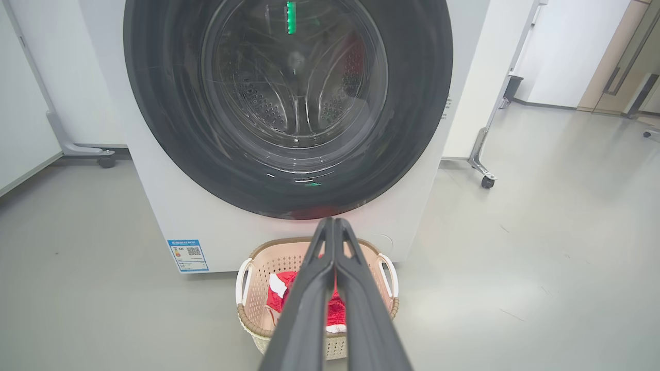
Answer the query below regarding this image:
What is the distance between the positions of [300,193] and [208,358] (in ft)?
1.085

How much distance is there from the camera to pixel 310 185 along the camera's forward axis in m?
0.447

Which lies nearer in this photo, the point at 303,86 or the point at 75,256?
the point at 303,86

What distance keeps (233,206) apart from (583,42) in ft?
11.808

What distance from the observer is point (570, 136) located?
1837 mm

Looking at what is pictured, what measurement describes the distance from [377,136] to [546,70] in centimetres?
319.9

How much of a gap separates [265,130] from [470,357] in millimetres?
569

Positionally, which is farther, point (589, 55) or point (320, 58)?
point (589, 55)

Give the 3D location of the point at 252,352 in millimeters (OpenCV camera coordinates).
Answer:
(-137, 310, 453)

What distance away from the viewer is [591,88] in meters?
2.612

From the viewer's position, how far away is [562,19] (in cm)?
229.0

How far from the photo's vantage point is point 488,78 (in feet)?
3.162

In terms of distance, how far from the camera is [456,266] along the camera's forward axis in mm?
671

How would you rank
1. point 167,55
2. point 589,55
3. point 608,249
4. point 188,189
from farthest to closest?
1. point 589,55
2. point 608,249
3. point 188,189
4. point 167,55

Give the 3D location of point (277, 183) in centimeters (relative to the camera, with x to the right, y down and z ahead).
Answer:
(-8.9, 0.6, 44.1)

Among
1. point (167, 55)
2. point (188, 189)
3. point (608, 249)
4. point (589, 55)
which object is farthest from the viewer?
point (589, 55)

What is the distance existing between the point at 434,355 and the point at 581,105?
143.78 inches

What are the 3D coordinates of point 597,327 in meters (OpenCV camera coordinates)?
(0.598, 0.329, 0.530)

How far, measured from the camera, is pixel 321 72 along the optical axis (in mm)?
420

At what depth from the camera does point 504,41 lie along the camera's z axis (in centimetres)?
89.2

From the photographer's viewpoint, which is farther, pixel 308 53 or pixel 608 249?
pixel 608 249

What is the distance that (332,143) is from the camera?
470 millimetres

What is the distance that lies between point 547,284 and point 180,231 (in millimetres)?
880
